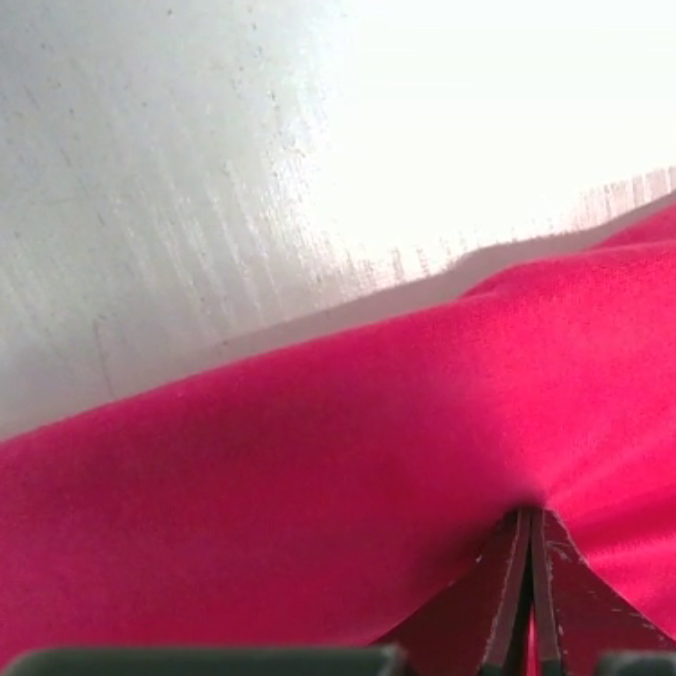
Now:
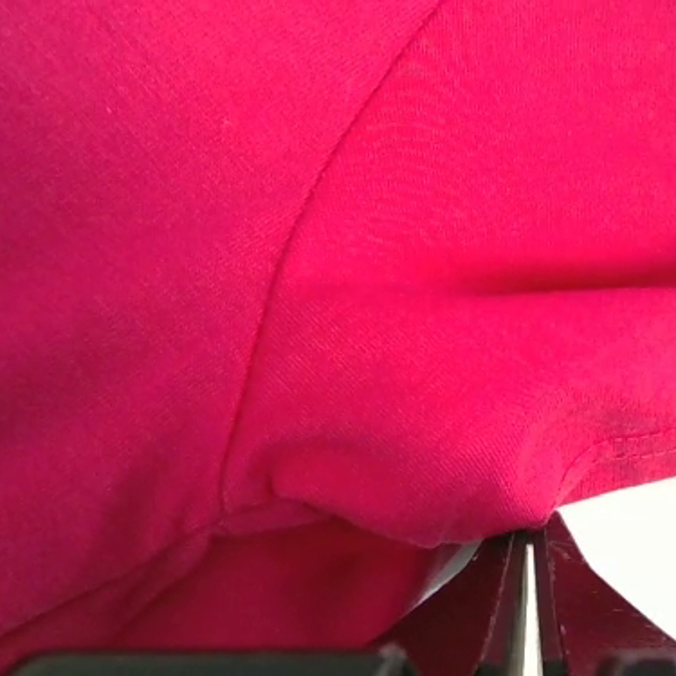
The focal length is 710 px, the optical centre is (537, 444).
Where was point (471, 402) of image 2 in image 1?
out of view
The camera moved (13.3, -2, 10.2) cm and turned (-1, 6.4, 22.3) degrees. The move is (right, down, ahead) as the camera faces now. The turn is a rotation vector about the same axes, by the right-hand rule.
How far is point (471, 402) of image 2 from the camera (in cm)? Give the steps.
Same point in image 1: out of view, so can't triangulate
Estimated depth: about 11.5 cm
